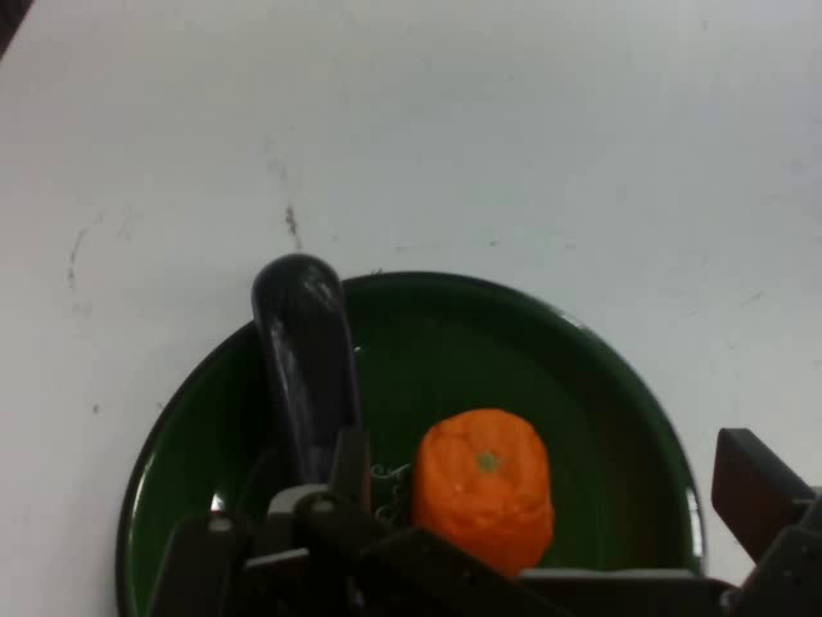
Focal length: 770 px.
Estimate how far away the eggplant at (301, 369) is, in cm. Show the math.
Real size ≈ 3.3 cm
Edge pixels: (271, 375), (354, 360)
Size in the image = √((354 − 271)² + (375 − 360)²) = 84 px
Distance = focal length × real size / size in the image = 770 × 3.3 / 84 = 30.2 cm
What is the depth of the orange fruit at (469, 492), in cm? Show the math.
Real size ≈ 5.0 cm
Edge pixels: (414, 492), (550, 492)
Size in the image = 550 − 414 = 136 px
Distance = focal length × real size / size in the image = 770 × 5.0 / 136 = 28.3 cm
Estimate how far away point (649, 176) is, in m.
0.42
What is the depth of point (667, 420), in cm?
31.0
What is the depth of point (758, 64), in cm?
46.4
